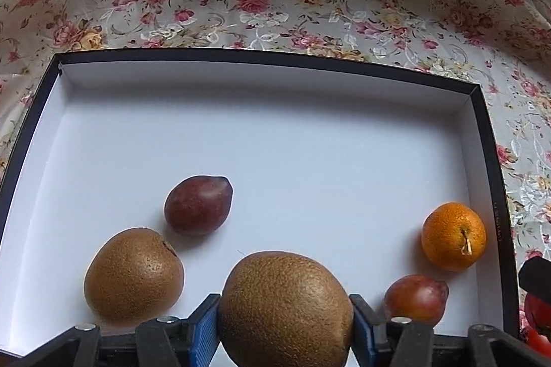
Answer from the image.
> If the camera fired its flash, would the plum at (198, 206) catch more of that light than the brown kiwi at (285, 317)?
no
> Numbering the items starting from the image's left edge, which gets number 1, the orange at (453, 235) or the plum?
the plum
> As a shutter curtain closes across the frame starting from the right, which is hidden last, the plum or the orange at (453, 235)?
the plum
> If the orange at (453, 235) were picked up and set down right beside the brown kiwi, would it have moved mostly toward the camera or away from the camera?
toward the camera
